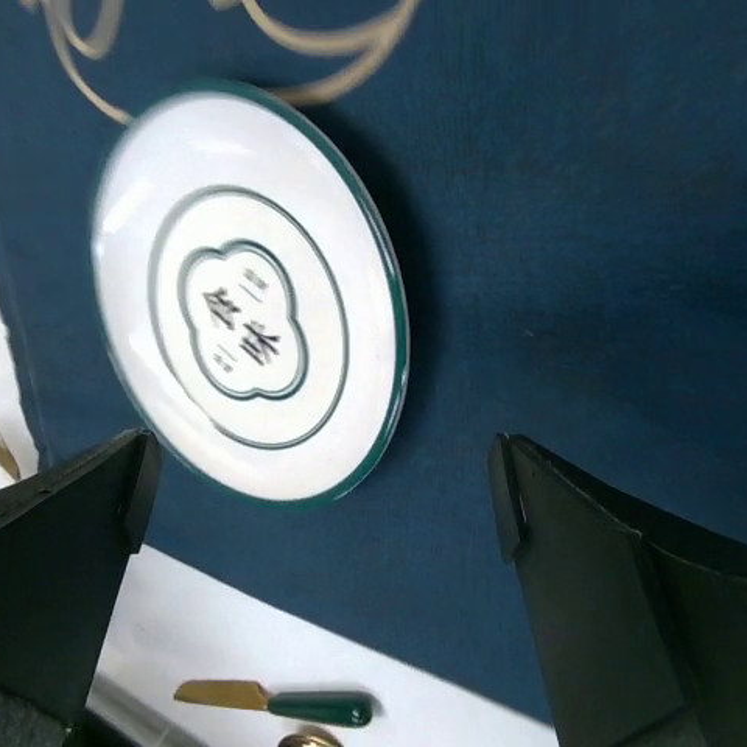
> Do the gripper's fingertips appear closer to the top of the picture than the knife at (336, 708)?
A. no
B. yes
B
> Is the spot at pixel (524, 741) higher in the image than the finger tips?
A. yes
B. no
B
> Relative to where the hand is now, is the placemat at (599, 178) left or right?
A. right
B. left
A
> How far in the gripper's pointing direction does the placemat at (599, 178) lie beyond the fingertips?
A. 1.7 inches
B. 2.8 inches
B
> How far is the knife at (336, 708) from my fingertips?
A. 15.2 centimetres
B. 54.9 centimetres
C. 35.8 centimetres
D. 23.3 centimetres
D
